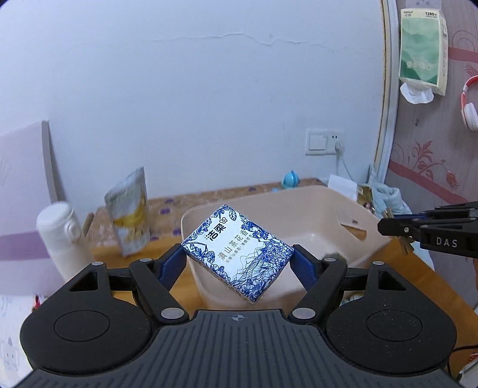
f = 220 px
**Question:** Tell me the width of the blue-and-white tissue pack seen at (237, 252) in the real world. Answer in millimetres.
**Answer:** 61

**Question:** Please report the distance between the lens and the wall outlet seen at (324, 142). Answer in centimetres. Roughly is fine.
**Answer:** 72

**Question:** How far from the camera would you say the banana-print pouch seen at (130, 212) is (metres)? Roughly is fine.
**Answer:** 0.39

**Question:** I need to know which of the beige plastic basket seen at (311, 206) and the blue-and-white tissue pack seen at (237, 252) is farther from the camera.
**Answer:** beige plastic basket

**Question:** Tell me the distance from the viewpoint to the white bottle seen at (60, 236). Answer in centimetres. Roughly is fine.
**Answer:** 21

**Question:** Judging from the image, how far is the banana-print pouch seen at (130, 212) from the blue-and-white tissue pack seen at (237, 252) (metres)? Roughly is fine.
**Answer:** 0.33

